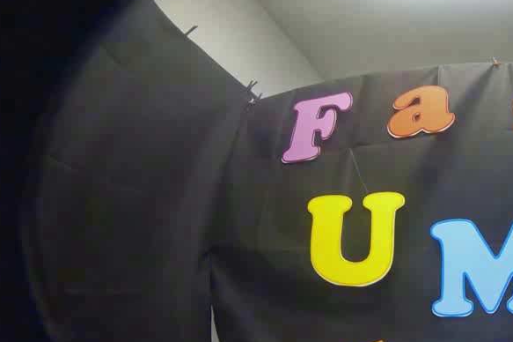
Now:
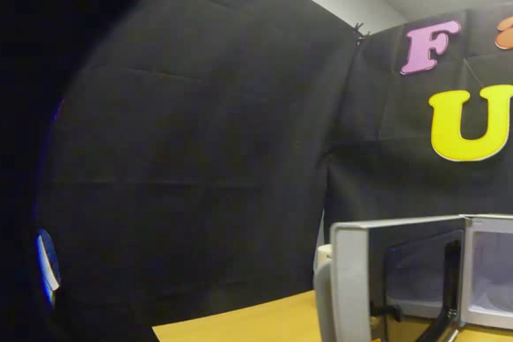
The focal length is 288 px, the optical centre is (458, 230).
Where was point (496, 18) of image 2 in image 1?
[395, 90]
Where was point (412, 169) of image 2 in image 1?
[296, 284]
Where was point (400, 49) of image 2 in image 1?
[285, 127]
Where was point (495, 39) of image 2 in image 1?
[388, 122]
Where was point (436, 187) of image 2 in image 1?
[323, 308]
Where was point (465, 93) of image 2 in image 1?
[347, 200]
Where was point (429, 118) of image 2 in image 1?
[308, 229]
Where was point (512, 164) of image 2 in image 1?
[399, 290]
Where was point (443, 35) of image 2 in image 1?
[331, 112]
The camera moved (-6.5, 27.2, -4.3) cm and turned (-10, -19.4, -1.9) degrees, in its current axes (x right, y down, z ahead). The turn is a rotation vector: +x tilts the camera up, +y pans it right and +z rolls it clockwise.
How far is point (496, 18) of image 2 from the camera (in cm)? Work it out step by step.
Match in image 1: (395, 90)
Lens distortion: too large to triangulate
Estimated depth: about 86.0 cm
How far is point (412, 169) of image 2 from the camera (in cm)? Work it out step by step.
Match in image 1: (296, 284)
Lens distortion: too large to triangulate
Estimated depth: about 94.2 cm
